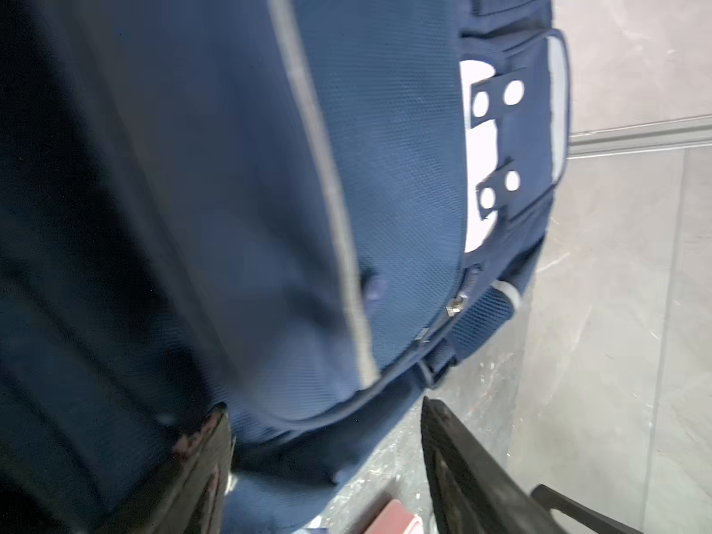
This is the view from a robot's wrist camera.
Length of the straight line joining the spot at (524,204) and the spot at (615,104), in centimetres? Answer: 40.8cm
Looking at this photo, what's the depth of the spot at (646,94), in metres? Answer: 0.473m
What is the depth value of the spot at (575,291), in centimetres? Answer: 62.1cm
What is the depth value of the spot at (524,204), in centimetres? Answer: 26.1cm
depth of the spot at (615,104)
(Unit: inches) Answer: 19.8in
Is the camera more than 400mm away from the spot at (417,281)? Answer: no
